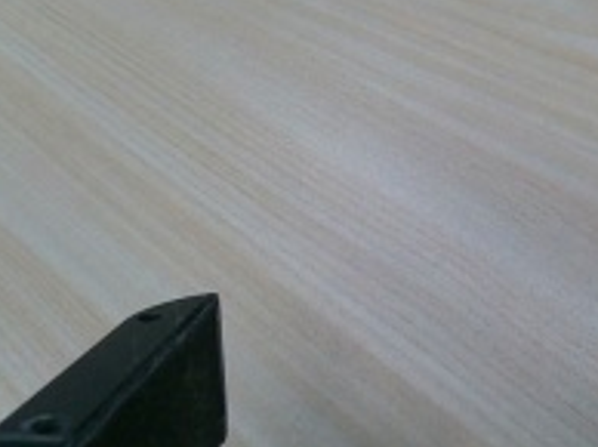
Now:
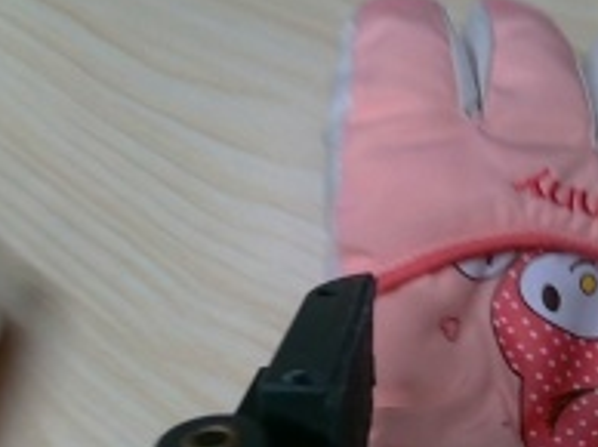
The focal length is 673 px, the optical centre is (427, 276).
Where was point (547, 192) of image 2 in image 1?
out of view
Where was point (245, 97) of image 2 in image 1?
out of view
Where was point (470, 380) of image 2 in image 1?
out of view
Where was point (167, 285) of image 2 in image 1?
out of view
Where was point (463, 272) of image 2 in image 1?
out of view
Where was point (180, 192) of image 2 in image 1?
out of view
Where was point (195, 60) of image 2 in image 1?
out of view
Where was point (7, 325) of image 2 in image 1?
out of view
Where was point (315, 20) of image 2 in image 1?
out of view
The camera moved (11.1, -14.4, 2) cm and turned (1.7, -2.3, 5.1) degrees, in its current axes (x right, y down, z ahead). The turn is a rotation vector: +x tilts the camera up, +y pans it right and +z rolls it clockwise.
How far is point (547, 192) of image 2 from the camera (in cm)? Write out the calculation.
Same point in image 1: out of view, so can't triangulate
Estimated depth ≈ 14.1 cm
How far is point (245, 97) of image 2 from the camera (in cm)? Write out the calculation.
Same point in image 1: out of view, so can't triangulate
Estimated depth ≈ 22.5 cm
